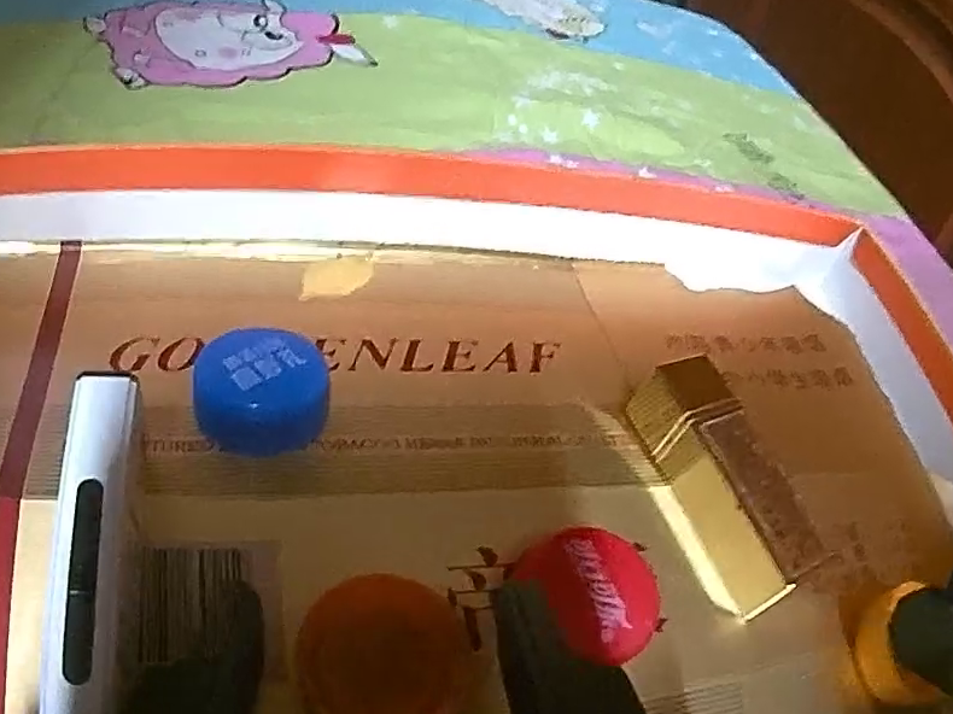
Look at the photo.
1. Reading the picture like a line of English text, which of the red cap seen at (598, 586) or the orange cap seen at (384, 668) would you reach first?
the orange cap
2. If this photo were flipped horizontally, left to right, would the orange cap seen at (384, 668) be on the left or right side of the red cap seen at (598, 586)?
right
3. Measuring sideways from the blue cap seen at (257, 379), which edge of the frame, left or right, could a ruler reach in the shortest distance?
left
